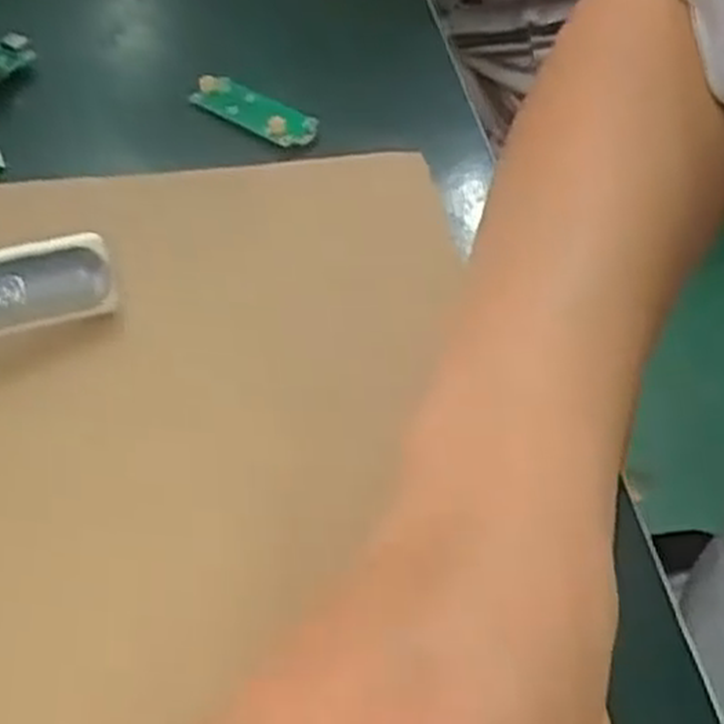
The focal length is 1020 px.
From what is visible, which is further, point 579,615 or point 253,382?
point 253,382

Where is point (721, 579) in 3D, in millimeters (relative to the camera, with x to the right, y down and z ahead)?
(120, 73, 332)

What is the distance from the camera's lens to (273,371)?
30.8 cm

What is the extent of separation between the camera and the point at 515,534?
20.4 centimetres

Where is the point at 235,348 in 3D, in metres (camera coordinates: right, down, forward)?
(-0.039, -0.004, 0.313)

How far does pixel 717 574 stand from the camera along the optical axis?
0.33 metres

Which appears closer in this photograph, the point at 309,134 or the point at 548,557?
the point at 548,557

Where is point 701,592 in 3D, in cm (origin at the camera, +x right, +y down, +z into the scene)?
(11.3, 7.7, 33.3)

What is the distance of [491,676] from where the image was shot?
0.567 feet

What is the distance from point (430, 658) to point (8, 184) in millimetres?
247

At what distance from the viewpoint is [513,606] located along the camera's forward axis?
0.19 meters

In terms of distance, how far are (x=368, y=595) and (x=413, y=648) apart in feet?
0.08

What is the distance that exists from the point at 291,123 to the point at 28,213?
0.10 m

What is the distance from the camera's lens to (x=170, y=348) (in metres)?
0.31

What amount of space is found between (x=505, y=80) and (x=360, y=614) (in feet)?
1.79

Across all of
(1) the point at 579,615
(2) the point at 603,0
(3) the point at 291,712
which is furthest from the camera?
(2) the point at 603,0

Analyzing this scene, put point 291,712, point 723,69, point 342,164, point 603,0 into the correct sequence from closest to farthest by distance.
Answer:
1. point 291,712
2. point 723,69
3. point 603,0
4. point 342,164

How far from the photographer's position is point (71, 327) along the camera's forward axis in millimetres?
308

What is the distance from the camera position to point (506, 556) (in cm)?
19.7

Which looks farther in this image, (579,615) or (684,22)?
(684,22)

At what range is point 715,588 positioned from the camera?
33.1 centimetres

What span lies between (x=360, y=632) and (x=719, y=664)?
0.574 feet
